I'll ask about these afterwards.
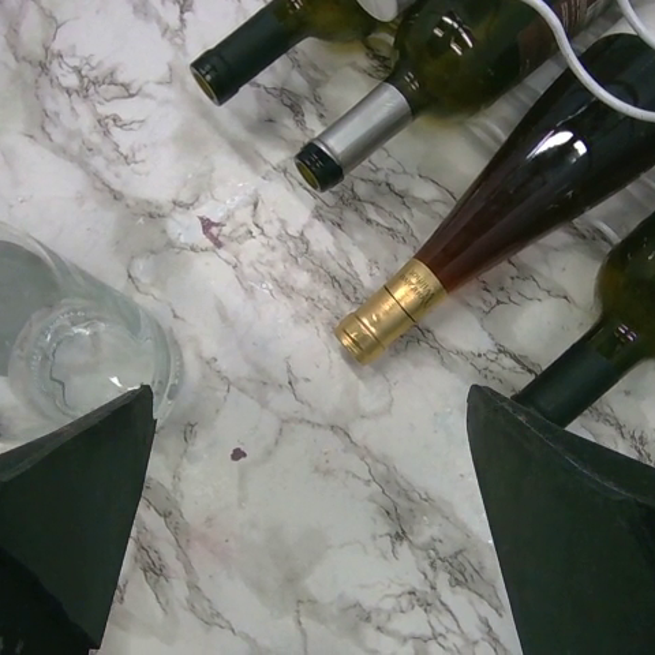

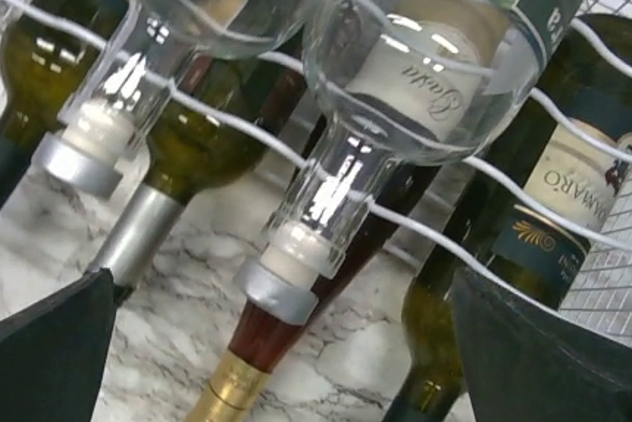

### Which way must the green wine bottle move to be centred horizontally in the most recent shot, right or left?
left

